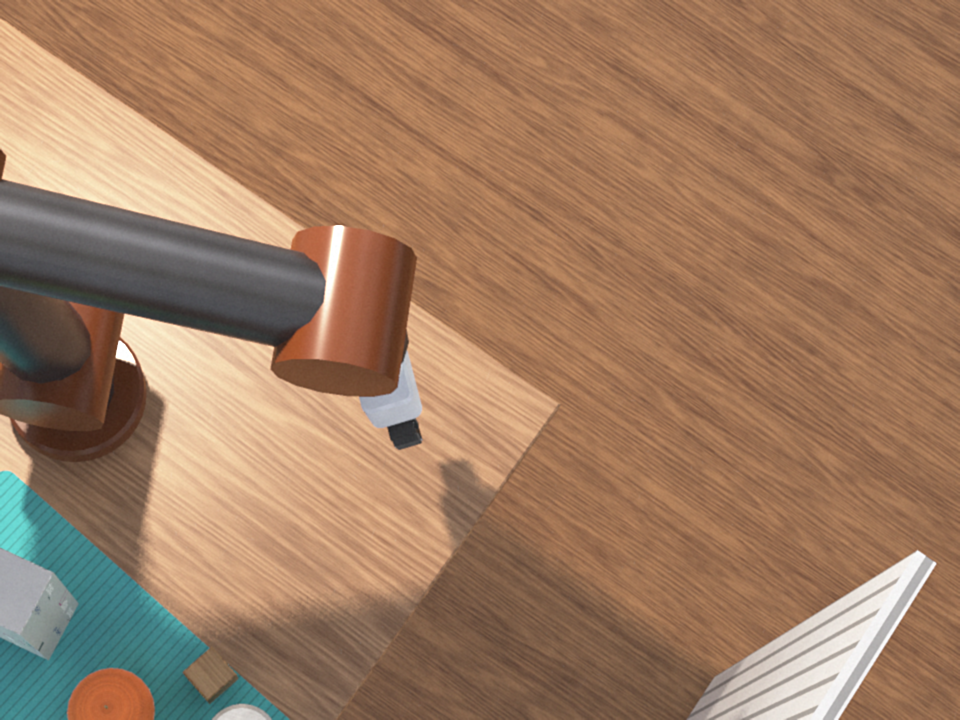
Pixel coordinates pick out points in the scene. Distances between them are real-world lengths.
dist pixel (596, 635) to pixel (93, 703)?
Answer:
~1.00 metres
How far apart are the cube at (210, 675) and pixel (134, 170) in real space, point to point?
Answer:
~0.53 metres
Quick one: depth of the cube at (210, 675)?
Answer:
~1.85 metres
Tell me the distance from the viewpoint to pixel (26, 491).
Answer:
~1.92 metres
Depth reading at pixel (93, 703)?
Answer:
~1.80 metres
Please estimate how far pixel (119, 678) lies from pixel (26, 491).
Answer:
~0.23 metres
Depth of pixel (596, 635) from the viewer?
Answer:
~2.65 metres
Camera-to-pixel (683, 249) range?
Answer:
~2.82 metres
